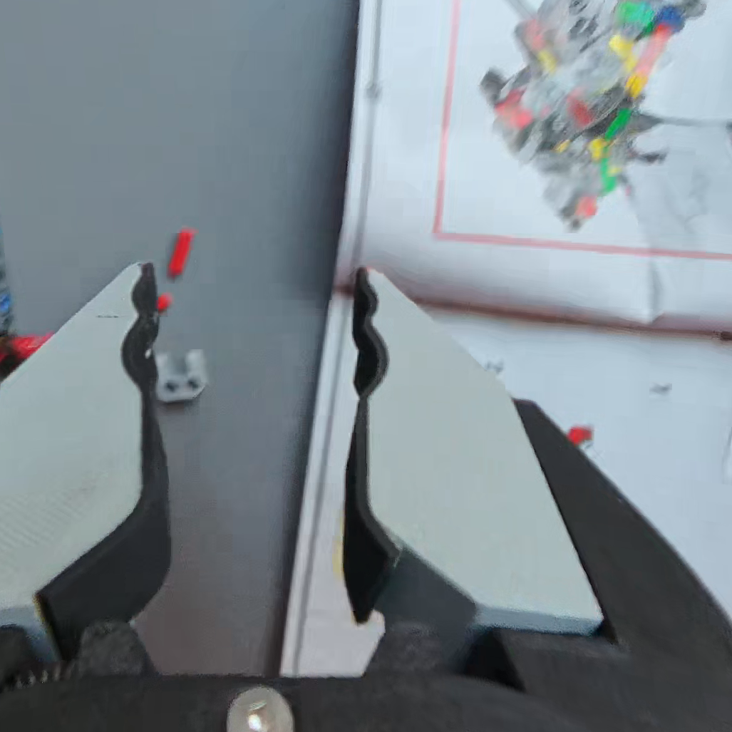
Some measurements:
For this image, determine the depth of the grey table at <128, 88>.
176 millimetres.

Identify the one closer to the camera: the surface at <651, 619> or the surface at <318, 461>.
The surface at <651, 619>.

Check whether the surface at <576, 455> lies at a greater depth than the open booklet at <684, 16>.
No.

When you look at this picture and think about how far things are from the camera, which would you say is nearer, the surface at <248, 421> or the surface at <398, 158>?
The surface at <398, 158>.

How far back from the lens is the short red pin at <182, 254>?
185 millimetres.

In three-dimensional space, how far apart are the open booklet at <684, 16> and the grey table at <128, 88>?
171 millimetres.

What is the direct line distance between the short red pin at <182, 254> and the surface at <248, 421>?
64 millimetres.

